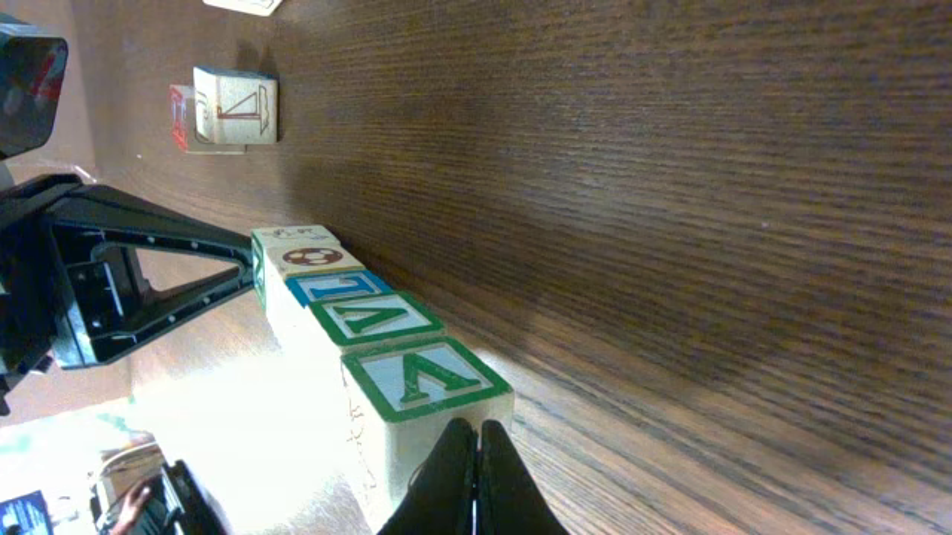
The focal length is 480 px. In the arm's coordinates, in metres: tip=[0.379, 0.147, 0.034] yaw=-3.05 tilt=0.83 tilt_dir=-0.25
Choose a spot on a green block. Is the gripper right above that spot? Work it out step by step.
Green block: pixel (421, 378)
Going straight down, the gripper lands at: (590, 382)
Gap right in the picture: about -0.018 m
Gap up in the picture: about 0.008 m
Picture right, in the arm's axes = (cos(yaw), sin(yaw)) = (cos(-3.05), sin(-3.05)) = (-0.996, -0.091)
Picture up, in the arm's axes = (-sin(yaw), cos(yaw)) = (0.091, -0.996)
Move = gap right * picture right + gap up * picture up = -0.018 * (-0.996, -0.091) + 0.008 * (0.091, -0.996) = (0.019, -0.006) m
New position = tip + move = (0.379, 0.147) + (0.019, -0.006) = (0.398, 0.141) m
Distance to move = sqrt(0.019^2 + (-0.006)^2) = 0.01992 m
Lined up (within 0.02 m)? 0.01992 < 0.02, so yes
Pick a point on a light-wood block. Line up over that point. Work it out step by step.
Light-wood block: pixel (235, 94)
Going straight down, the gripper lands at: (590, 382)
Gap right in the picture: about -0.178 m
Gap up in the picture: about 0.089 m
Picture right, in the arm's axes = (cos(yaw), sin(yaw)) = (cos(-3.05), sin(-3.05)) = (-0.996, -0.091)
Picture up, in the arm's axes = (-sin(yaw), cos(yaw)) = (0.091, -0.996)
Move = gap right * picture right + gap up * picture up = -0.178 * (-0.996, -0.091) + 0.089 * (0.091, -0.996) = (0.185, -0.072) m
New position = tip + move = (0.379, 0.147) + (0.185, -0.072) = (0.564, 0.075) m
Distance to move = sqrt(0.185^2 + (-0.072)^2) = 0.199 m
Lined up already (within 0.02 m)? 0.199 >= 0.02, so no
